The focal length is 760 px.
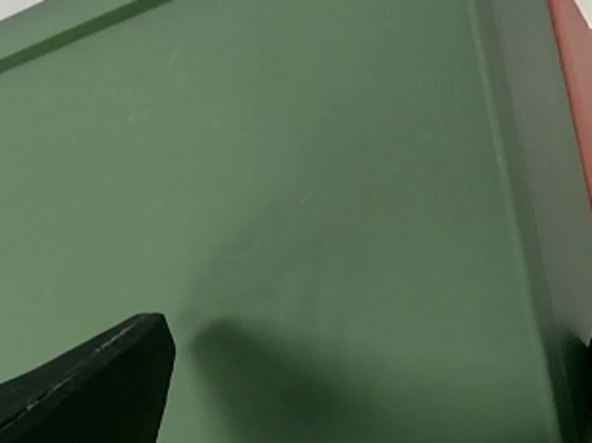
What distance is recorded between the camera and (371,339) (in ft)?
0.44

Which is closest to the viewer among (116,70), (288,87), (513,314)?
(513,314)

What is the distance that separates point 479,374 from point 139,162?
3.27 inches

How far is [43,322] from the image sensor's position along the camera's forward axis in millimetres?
176

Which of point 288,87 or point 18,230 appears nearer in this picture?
point 288,87

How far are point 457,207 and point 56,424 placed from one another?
0.232 ft

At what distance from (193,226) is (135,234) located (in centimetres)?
1.5

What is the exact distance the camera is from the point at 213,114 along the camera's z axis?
0.507 feet

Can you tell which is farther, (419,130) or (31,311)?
(31,311)

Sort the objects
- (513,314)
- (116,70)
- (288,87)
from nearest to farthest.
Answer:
1. (513,314)
2. (288,87)
3. (116,70)

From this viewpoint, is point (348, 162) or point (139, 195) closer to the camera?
point (348, 162)

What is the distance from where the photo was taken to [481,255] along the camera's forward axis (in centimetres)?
12.6

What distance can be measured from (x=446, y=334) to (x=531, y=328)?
1.5cm

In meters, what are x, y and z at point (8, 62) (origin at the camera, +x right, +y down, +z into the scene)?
(-0.066, -0.037, 0.182)

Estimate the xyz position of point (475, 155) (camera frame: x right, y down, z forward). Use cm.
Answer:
(3.1, -1.1, 12.8)

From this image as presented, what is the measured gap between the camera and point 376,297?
0.14 meters

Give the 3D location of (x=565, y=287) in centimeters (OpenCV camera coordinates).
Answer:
(4.9, 1.2, 13.3)

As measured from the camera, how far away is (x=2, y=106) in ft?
0.60

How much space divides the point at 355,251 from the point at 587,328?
0.05 m

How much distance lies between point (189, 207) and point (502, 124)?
6.5 cm

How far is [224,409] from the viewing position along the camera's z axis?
0.491ft

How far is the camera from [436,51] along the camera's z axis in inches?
5.21

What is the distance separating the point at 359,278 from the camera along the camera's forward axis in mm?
137
